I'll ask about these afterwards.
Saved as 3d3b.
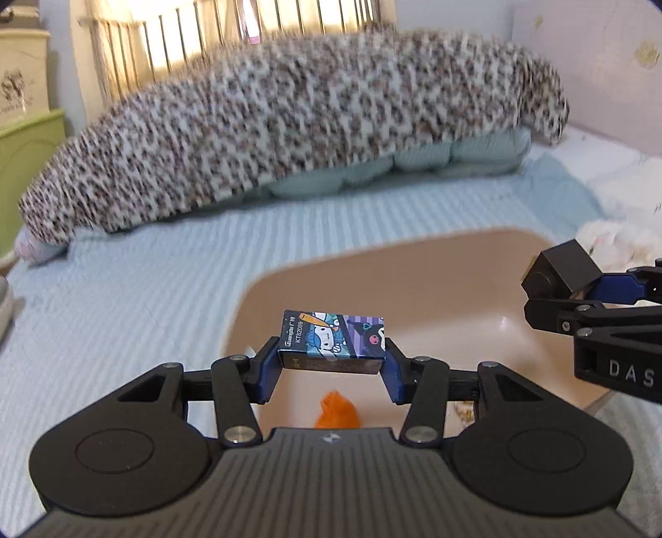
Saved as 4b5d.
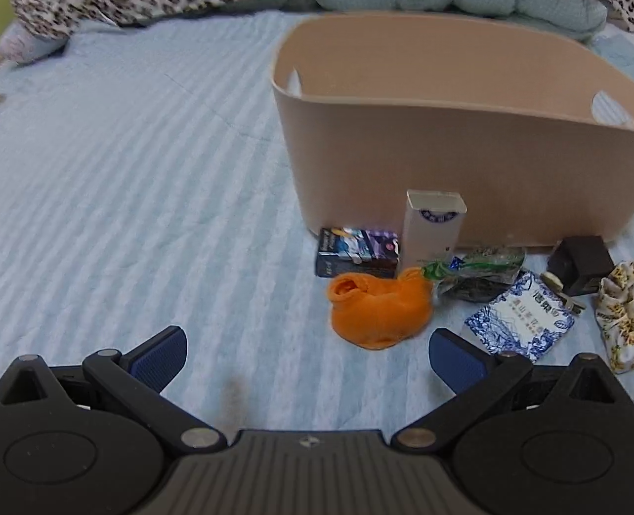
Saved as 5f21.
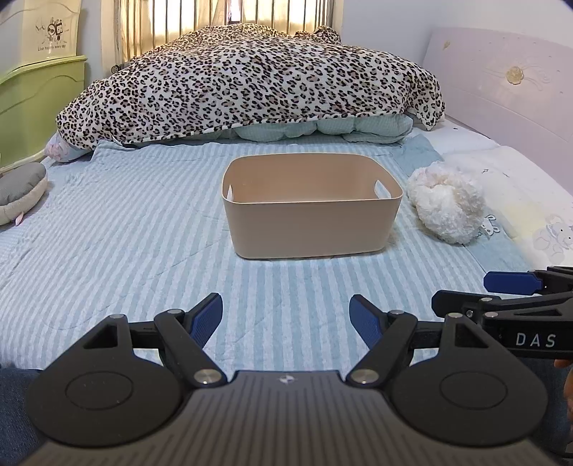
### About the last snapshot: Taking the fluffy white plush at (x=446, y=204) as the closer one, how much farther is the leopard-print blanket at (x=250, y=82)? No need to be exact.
31 centimetres.

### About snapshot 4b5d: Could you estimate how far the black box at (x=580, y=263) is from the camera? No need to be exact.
20 centimetres.

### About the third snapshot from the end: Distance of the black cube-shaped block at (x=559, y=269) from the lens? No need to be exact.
13 centimetres.

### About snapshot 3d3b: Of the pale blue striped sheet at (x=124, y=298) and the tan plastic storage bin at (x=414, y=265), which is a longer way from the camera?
The pale blue striped sheet.

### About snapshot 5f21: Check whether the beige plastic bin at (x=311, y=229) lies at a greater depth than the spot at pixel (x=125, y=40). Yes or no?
No.

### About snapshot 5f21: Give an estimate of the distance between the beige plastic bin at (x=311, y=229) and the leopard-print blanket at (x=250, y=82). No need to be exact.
63 centimetres.

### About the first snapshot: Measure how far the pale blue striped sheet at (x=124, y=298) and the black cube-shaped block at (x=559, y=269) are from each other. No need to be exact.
56 centimetres.

